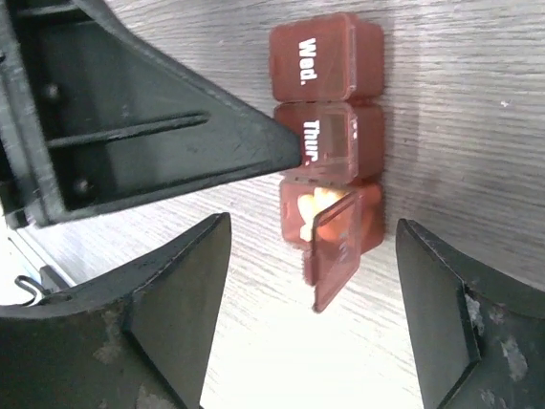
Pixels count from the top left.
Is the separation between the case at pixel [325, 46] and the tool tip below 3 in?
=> yes
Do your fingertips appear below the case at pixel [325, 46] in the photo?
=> yes
